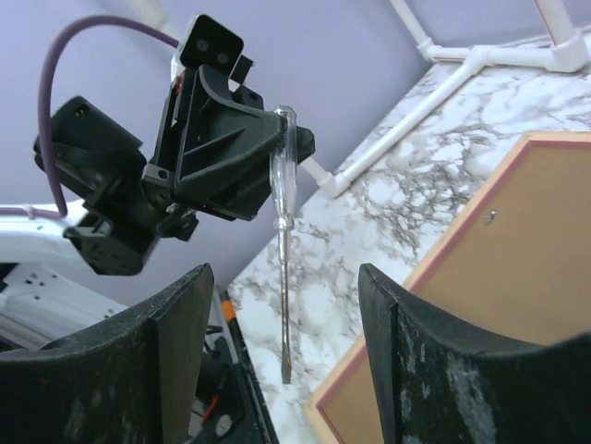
- How far does the camera sit from point (x=77, y=311)? Report lengths in centimeters. Return JSON.
- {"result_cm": 45.8}
- What depth would a depth sensor at the camera report for point (x=319, y=142)? Report lengths in centimeters. Return JSON.
- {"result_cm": 82.9}
- farther from camera: point (x=202, y=98) or point (x=220, y=386)? Return JSON.
- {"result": "point (x=220, y=386)"}
- Estimate how far point (x=475, y=159) lies from point (x=405, y=314) in the physical scene. Report lengths in centimeters. Return JSON.
- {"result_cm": 49.7}
- Does the camera see point (x=475, y=159) from a shorter distance than point (x=405, y=314)? Return JSON.
- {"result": false}
- Give me the depth of point (x=231, y=214). Report lengths in centimeters. Return JSON.
- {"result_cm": 24.2}
- Can you measure point (x=202, y=98) to point (x=231, y=214)? Report lengths in centimeters. Return JSON.
- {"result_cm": 8.0}
